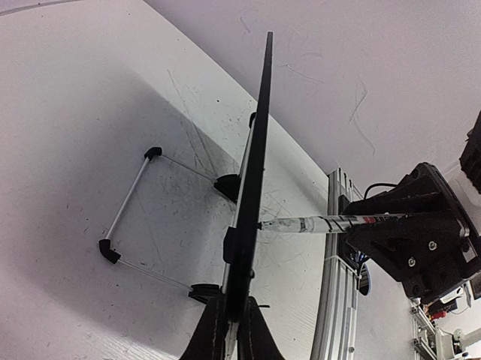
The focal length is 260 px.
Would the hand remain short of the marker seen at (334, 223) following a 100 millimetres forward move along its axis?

no

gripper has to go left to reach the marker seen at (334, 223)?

no

